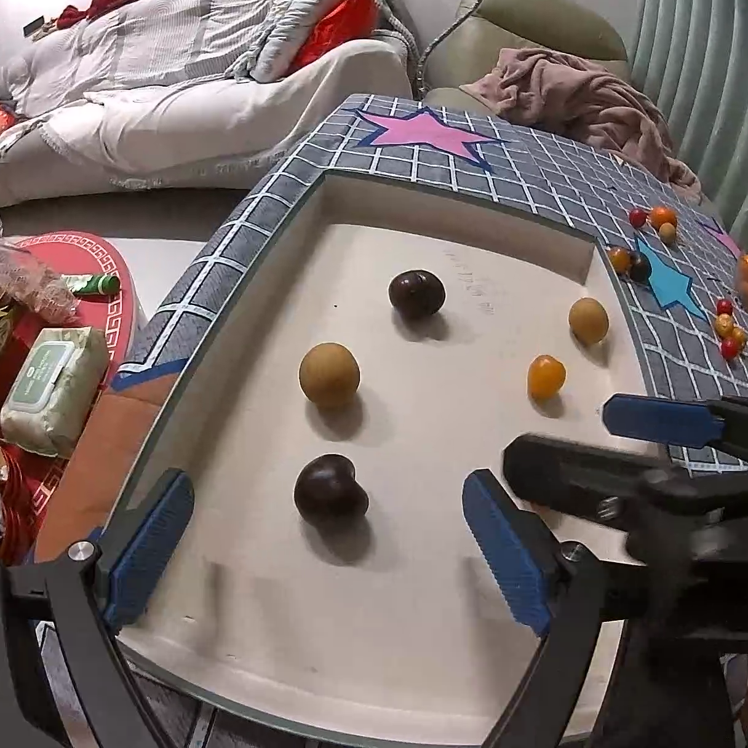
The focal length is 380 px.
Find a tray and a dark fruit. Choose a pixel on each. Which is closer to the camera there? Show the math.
Tray: at (386, 632), depth ≈ 11.1 cm
Dark fruit: at (417, 293), depth ≈ 18.3 cm
Depths: 11.1 < 18.3
Answer: tray
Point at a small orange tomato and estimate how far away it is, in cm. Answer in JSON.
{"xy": [547, 374], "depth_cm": 15.9}
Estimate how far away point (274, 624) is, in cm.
11.3
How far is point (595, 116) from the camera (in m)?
0.644
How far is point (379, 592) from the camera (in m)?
0.120
